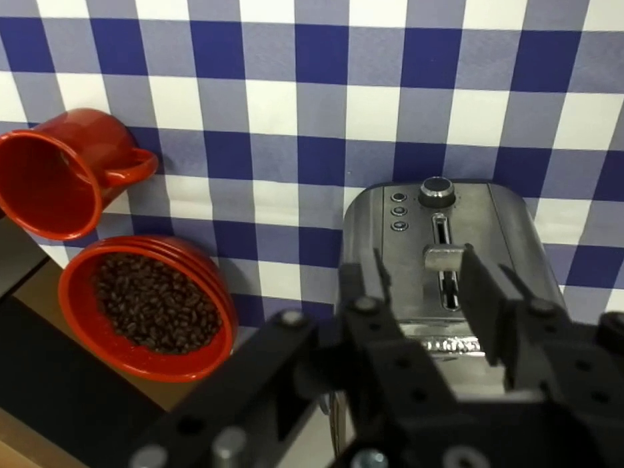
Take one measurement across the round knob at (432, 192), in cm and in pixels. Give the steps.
Physical span ≈ 2.4 cm
Endpoints: (420, 192), (454, 192)
Span in the image = 454 - 420 = 34 px
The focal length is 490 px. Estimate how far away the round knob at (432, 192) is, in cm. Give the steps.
Distance from the camera = focal length · physical span / span in the image = 490 · 2.4 / 34 = 34.6 cm
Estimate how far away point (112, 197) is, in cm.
40.0
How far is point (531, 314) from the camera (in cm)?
12.6
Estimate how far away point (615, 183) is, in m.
0.39
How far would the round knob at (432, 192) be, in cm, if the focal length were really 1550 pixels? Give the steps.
Distance from the camera = focal length · physical span / span in the image = 1550 · 2.4 / 34 = 109.4 cm
